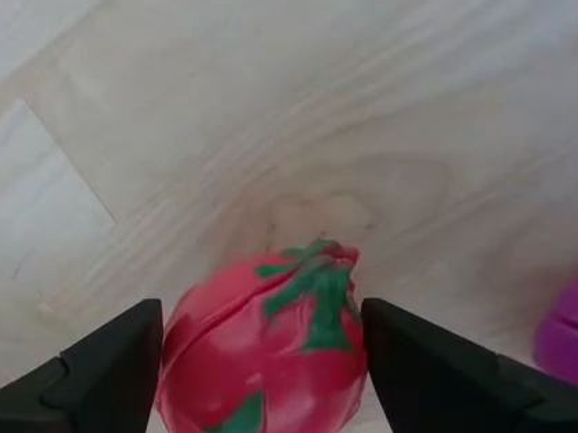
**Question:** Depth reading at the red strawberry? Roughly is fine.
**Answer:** 3 inches

